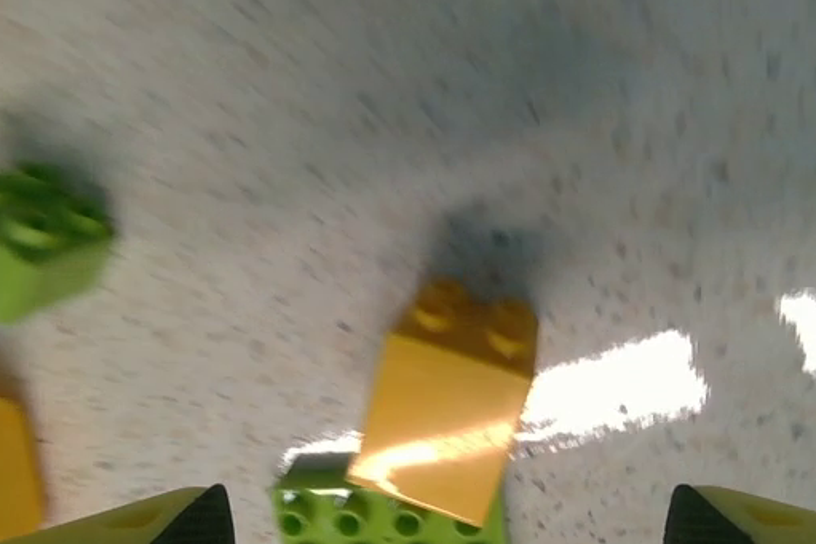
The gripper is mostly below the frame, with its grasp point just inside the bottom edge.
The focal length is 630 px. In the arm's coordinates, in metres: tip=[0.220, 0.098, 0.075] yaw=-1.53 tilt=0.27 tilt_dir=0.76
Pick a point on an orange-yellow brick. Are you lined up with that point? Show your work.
Orange-yellow brick: at (449, 410)
Where the gripper would land: (479, 413)
Gap right in the image ≈ -0.006 m
Gap up in the image ≈ 0.000 m
Image right, in the arm's axes = (cos(yaw), sin(yaw)) = (cos(-1.53), sin(-1.53)) = (0.041, -0.999)
Image up, in the arm's axes = (-sin(yaw), cos(yaw)) = (0.999, 0.041)
Move = gap right × image right + gap up × image up = -0.006 × (0.041, -0.999) + 0.000 × (0.999, 0.041) = (0.000, 0.006) m
Goal = tip + move = (0.220, 0.098) + (0.000, 0.006) = (0.220, 0.104) m
Distance to move = √(0.000² + 0.006²) = 0.006 m
Lined up (within 0.02 m)? 0.006 < 0.02, so yes
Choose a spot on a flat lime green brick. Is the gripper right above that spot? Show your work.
Flat lime green brick: at (393, 540)
Where the gripper would land: (479, 413)
Gap right in the image ≈ -0.026 m
Gap up in the image ≈ -0.051 m
Image right, in the arm's axes = (cos(yaw), sin(yaw)) = (cos(-1.53), sin(-1.53)) = (0.041, -0.999)
Image up, in the arm's axes = (-sin(yaw), cos(yaw)) = (0.999, 0.041)
Move = gap right × image right + gap up × image up = -0.026 × (0.041, -0.999) + (-0.051) × (0.999, 0.041) = (-0.052, 0.024) m
Goal = tip + move = (0.220, 0.098) + (-0.052, 0.024) = (0.168, 0.122) m
Distance to move = √((-0.052)² + 0.024²) = 0.057 m
Lined up (within 0.02 m)? 0.057 ≥ 0.02, so no
